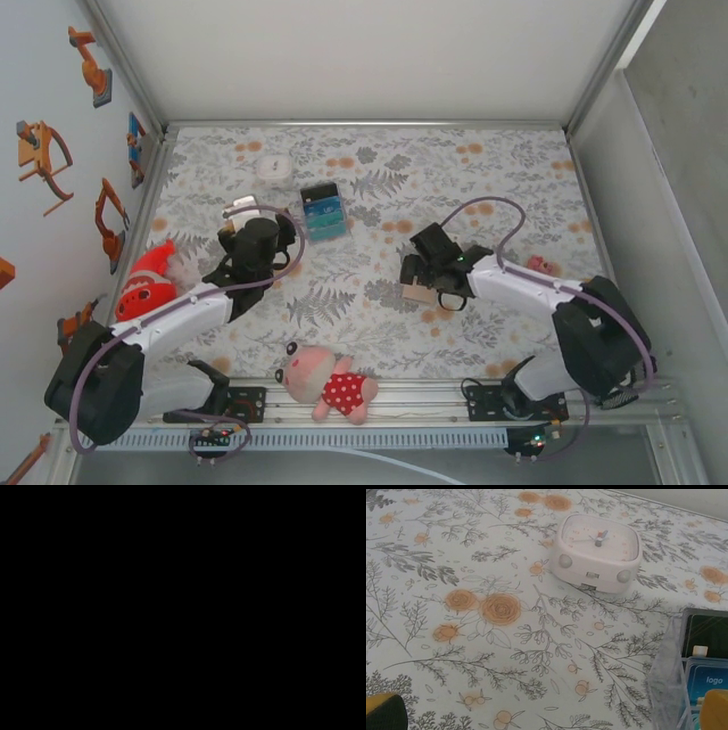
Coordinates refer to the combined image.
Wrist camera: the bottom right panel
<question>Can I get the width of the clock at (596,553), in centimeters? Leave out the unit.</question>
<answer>8.7</answer>
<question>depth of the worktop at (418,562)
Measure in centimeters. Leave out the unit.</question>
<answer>32.9</answer>
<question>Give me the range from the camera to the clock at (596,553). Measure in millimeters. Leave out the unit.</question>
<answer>309</answer>
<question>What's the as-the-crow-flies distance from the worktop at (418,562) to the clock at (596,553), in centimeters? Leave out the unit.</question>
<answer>19.0</answer>
